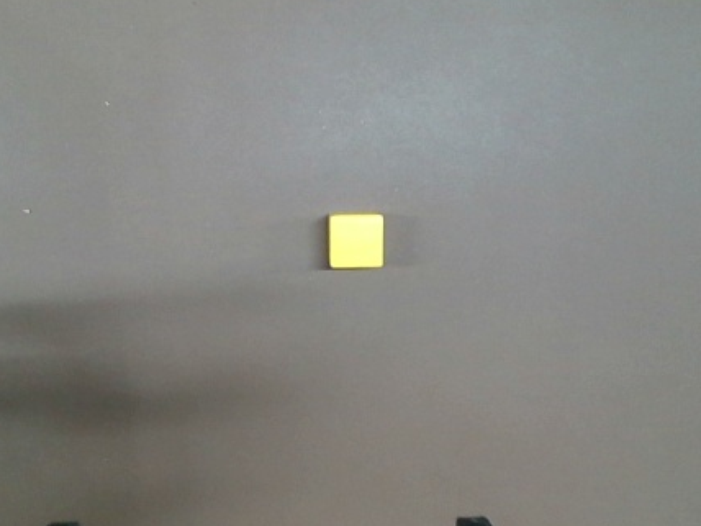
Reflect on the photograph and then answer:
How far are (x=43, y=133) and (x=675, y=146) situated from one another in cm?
64.0

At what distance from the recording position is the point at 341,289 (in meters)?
0.665

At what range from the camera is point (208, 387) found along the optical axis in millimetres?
669

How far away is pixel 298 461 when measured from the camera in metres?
0.685

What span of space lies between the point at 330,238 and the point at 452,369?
19.6 cm

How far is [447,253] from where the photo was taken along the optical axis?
2.187 feet

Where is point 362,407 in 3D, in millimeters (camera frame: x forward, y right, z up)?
(682, 13, -156)

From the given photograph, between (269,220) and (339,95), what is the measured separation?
14.2cm

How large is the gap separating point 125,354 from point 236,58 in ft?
1.072

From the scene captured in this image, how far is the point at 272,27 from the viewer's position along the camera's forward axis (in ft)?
2.063

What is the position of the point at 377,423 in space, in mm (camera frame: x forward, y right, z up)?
(685, 29, -175)

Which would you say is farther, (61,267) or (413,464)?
(413,464)

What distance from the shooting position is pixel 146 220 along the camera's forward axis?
64.4 centimetres

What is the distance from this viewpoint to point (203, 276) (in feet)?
2.147

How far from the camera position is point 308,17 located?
63.0 cm

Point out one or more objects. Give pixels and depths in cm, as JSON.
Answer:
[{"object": "block", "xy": [354, 240], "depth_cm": 63.5}]
